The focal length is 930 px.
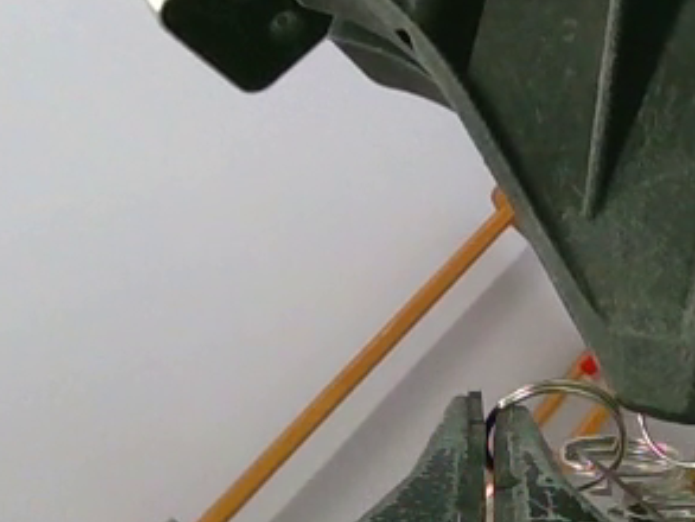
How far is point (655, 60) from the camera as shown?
14.8 cm

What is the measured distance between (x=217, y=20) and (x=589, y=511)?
0.567ft

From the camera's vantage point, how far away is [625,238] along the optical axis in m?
0.146

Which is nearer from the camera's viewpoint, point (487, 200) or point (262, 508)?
point (262, 508)

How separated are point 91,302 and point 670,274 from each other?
60.6 centimetres

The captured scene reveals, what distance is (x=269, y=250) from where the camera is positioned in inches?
29.11

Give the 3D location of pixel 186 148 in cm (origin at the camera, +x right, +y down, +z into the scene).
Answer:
(-12.0, -8.5, 74.5)

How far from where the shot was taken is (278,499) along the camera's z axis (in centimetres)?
68.8

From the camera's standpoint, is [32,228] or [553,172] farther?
[32,228]

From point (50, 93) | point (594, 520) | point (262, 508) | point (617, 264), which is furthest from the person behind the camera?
point (50, 93)

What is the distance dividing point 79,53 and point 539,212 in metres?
0.649

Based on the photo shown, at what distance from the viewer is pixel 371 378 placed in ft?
2.393

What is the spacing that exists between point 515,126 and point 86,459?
573mm

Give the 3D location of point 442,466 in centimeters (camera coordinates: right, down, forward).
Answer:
(1.2, 2.5, 11.4)

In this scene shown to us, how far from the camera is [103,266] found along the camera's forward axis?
709 mm

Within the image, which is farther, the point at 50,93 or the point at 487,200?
the point at 487,200

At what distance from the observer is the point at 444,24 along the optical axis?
0.552ft

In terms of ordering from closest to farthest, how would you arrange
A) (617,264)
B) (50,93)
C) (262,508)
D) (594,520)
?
(594,520) < (617,264) < (262,508) < (50,93)

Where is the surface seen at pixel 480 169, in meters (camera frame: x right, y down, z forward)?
(0.116, -0.079, 0.802)

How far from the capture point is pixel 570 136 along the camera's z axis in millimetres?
154

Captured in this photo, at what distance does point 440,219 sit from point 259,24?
21.65 inches

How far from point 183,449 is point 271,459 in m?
0.074

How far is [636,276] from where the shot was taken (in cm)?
14.4
